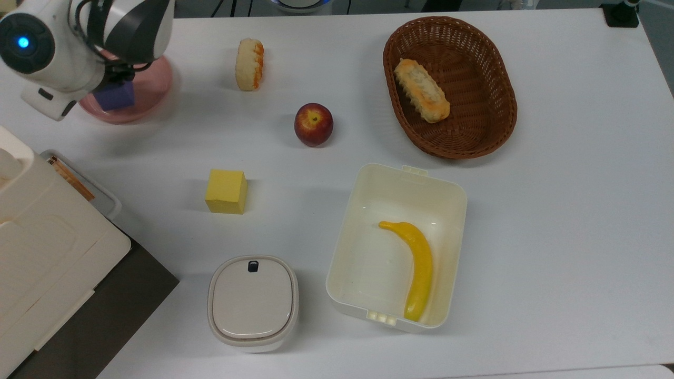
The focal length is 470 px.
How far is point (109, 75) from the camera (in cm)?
78.7
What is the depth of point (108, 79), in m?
0.784
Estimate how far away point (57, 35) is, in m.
0.575
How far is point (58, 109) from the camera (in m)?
0.713
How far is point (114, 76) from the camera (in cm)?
81.6
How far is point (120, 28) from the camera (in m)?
0.611
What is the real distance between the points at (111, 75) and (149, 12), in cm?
22.9
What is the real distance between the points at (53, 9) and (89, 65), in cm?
10.7
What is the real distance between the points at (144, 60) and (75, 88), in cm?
12.3
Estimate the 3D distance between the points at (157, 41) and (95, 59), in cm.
12.9
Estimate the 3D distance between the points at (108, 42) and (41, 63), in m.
0.088
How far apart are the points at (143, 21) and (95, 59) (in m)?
0.136
